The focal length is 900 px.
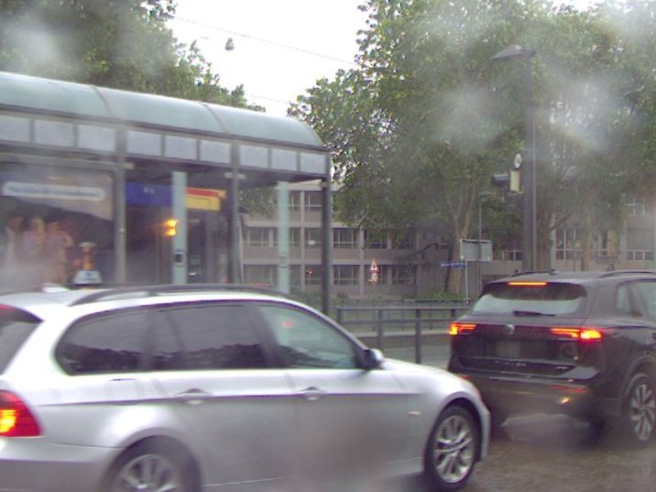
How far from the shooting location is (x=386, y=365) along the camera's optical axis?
21.0 feet

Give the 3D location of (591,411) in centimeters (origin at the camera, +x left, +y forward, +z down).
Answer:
(-242, 886, 150)

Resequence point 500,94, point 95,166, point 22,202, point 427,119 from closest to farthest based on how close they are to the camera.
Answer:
point 22,202 → point 95,166 → point 427,119 → point 500,94

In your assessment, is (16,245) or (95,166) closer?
(16,245)

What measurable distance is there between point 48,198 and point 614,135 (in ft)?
172

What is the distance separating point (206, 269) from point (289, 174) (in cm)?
275

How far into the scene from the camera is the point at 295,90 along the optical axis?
5508cm

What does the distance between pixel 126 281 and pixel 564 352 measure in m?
4.15

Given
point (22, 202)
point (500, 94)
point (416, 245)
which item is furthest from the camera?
point (416, 245)

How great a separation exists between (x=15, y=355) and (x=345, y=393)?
7.50 feet

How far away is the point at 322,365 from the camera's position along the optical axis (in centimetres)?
588

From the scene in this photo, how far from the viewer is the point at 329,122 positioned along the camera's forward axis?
178 feet

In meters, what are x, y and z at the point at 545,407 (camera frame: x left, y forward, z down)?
(-1.96, 8.66, 1.43)

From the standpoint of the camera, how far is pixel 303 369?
5.80 meters

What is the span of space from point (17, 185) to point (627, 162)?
51.0 m

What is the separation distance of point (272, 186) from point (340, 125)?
43881mm

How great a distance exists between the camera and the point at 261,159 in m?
9.30

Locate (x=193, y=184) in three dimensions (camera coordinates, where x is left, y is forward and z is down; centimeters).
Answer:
(188, 1240, -82)

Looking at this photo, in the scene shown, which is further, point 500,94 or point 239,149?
point 500,94

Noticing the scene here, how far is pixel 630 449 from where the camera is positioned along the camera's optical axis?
858cm

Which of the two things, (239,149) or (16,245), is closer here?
(16,245)

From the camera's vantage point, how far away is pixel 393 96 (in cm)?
5250

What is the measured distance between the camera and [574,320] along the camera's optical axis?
8610 millimetres
